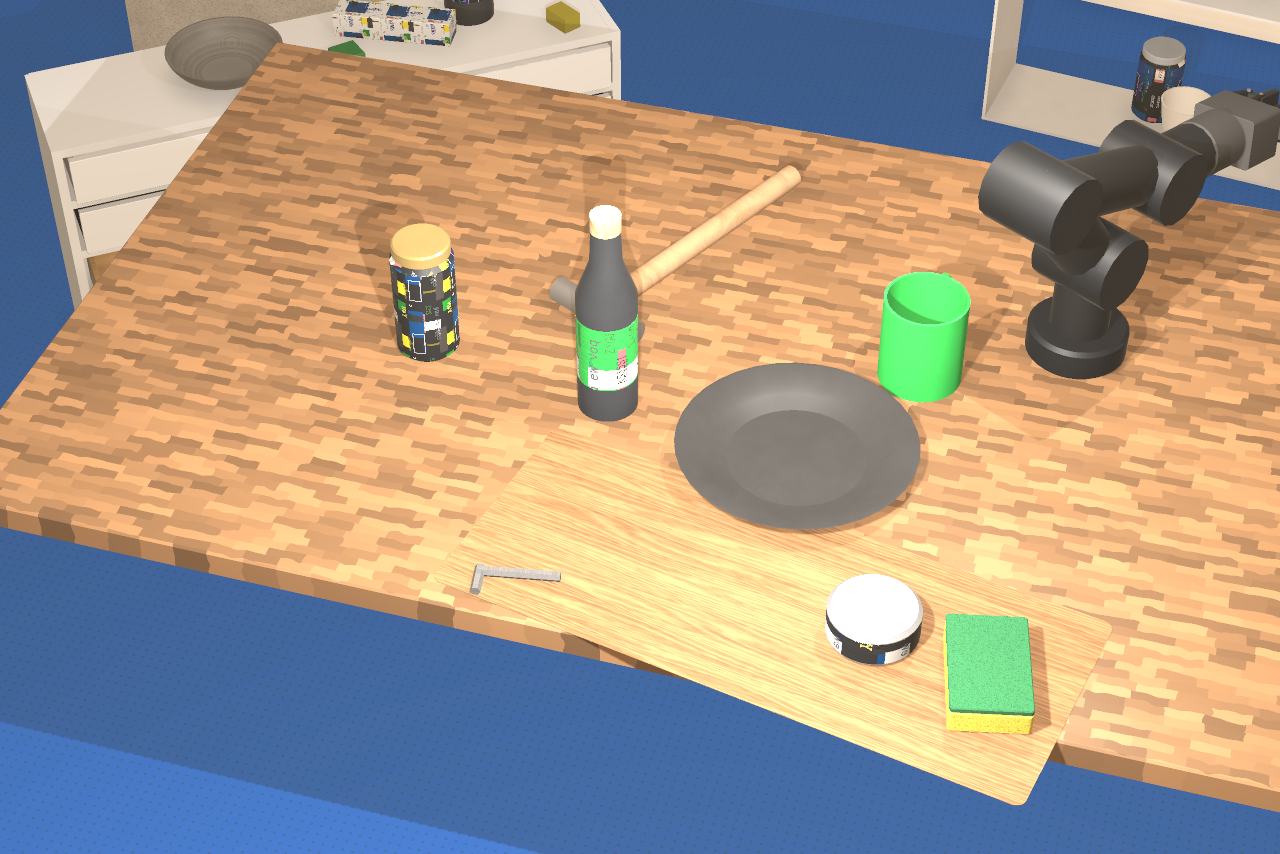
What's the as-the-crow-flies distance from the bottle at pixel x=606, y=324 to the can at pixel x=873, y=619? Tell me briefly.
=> Estimated: 0.4 metres.
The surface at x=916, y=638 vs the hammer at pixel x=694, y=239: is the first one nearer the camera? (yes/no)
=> Yes.
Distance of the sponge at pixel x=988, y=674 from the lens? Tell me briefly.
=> Maybe 2.0 metres.
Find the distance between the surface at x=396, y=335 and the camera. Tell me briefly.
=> Roughly 2.4 metres from the viewpoint.
